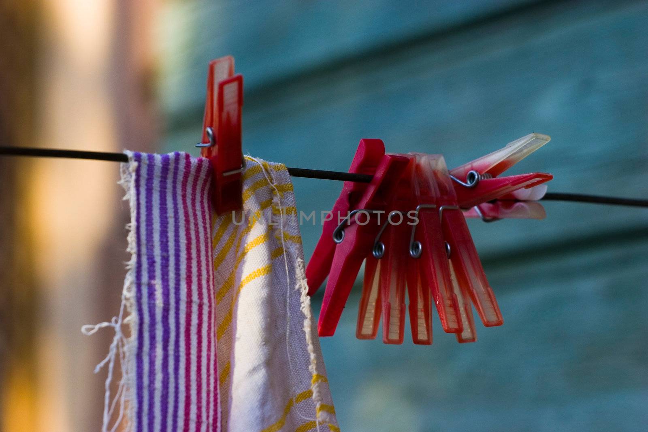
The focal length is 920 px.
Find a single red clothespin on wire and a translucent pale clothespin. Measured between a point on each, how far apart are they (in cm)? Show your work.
Single red clothespin on wire: pixel (358, 239), depth ≈ 34.9 cm
Translucent pale clothespin: pixel (491, 166), depth ≈ 36.2 cm
Difference across the image ≈ 6.0 cm
Depth difference = 36.2 - 34.9 = 1.3 cm
Total distance = sqrt(difference across the image^2 + depth difference^2) = sqrt(6.0^2 + 1.3^2) = 6.1 cm
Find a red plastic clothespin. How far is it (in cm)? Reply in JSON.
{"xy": [388, 267], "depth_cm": 35.8}
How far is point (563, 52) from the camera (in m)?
0.459
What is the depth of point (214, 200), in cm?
33.7
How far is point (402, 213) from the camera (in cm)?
35.6
